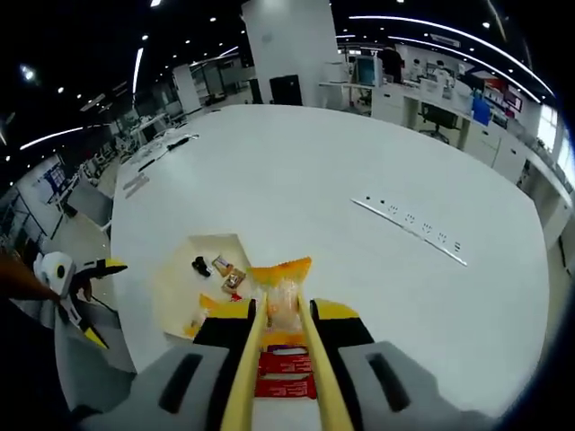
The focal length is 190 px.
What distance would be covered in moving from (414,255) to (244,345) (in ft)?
1.08

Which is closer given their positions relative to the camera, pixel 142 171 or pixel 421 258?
pixel 421 258

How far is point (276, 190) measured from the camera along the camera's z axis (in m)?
0.46

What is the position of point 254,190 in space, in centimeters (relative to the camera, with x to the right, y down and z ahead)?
(-7.6, -6.7, 47.5)

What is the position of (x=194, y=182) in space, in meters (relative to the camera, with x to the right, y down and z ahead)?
(-0.295, -0.112, 0.563)

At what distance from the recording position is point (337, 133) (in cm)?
66.7

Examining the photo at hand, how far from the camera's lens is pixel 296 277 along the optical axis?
0.436 feet

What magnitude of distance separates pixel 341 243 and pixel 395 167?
0.32m

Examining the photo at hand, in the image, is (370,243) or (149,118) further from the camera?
(149,118)

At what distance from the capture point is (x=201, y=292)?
288 millimetres

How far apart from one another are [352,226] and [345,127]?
1.812 feet

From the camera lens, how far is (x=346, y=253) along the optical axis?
31.1 cm

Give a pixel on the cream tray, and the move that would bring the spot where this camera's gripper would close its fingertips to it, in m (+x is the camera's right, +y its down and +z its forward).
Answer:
(175, 288), offset (-0.217, 0.080, 0.169)

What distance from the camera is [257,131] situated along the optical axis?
802 millimetres

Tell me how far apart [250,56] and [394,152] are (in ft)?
11.19

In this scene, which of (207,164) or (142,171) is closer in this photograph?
(207,164)

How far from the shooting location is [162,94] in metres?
4.12

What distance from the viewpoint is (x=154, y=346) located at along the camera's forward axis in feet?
0.71
